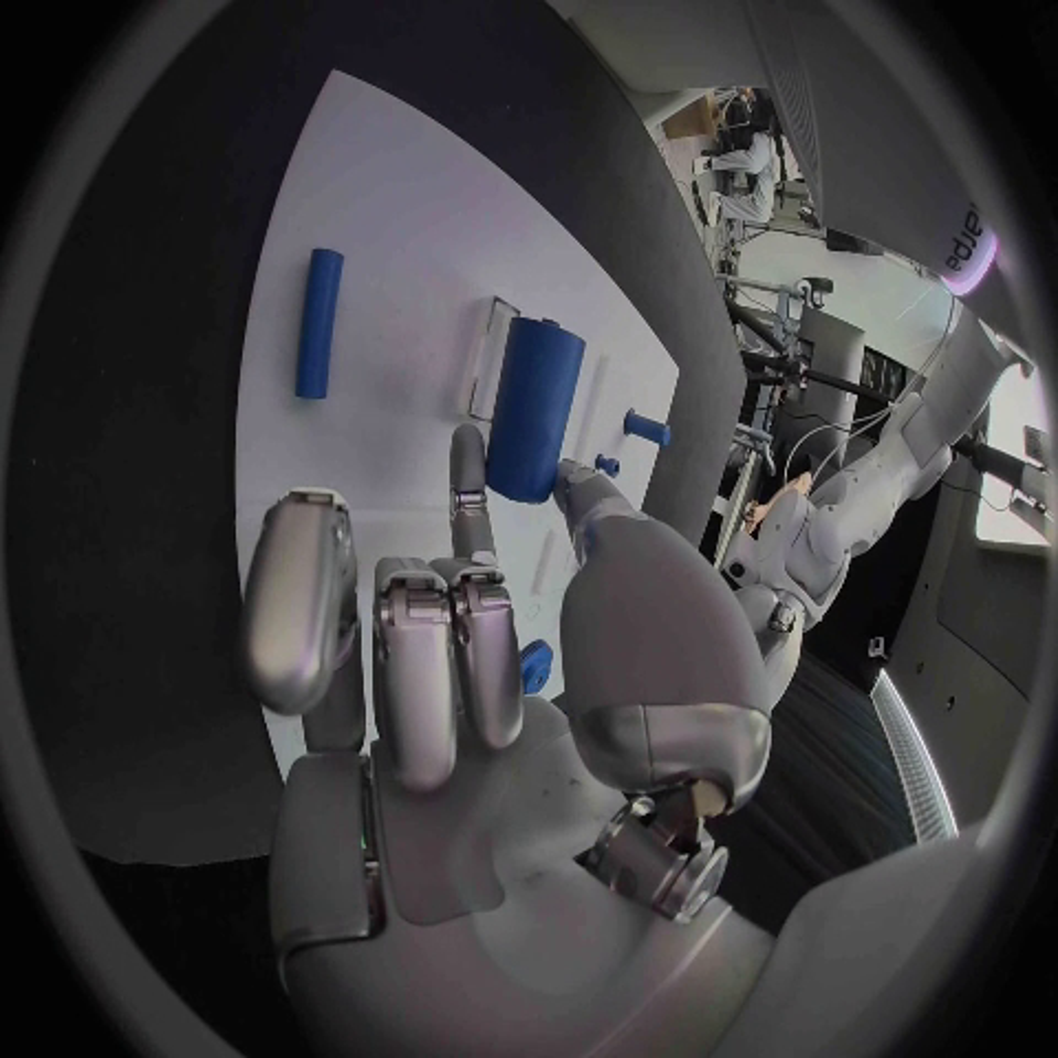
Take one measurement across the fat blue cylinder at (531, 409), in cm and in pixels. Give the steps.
Actual size: about 2.9 cm
Endpoints: (497, 403), (568, 417)
Size in the image = sqrt((568 - 497)^2 + (417 - 403)^2) = 72 px
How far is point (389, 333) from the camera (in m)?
0.123
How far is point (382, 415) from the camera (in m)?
0.135
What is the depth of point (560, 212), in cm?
15.7
